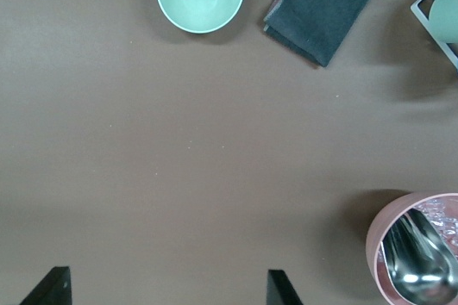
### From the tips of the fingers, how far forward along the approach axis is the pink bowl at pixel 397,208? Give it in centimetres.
approx. 31.4 centimetres

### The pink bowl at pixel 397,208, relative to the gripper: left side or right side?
right

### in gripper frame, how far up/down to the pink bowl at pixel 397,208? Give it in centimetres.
down by 5.4 centimetres

